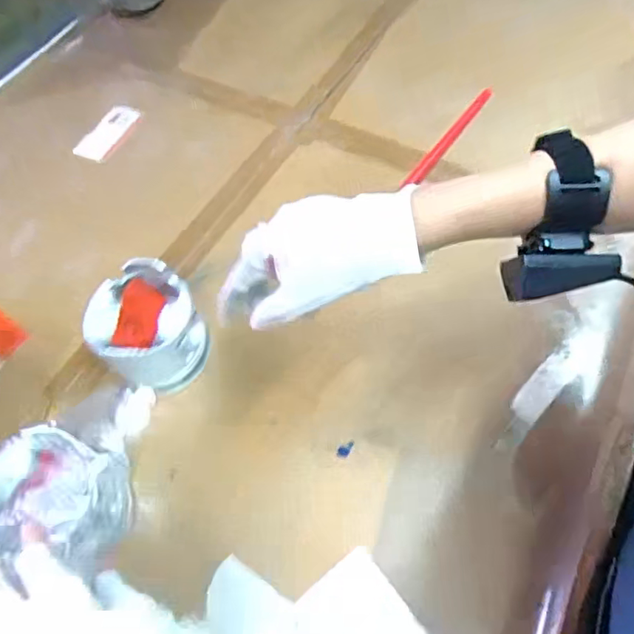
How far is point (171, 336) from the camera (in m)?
0.452
